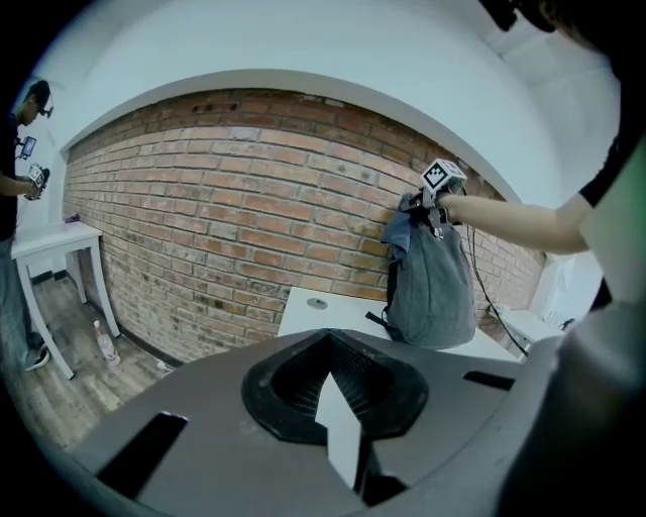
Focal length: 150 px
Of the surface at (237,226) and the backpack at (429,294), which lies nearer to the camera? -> The backpack at (429,294) is in front.
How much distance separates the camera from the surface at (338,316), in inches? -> Close to 16.8in.
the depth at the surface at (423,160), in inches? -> Close to 18.8in.
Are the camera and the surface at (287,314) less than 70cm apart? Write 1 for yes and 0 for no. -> 1
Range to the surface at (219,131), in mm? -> It's roughly 392mm from the lens.
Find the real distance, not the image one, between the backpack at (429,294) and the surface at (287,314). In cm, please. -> Straight line: 35.6cm.
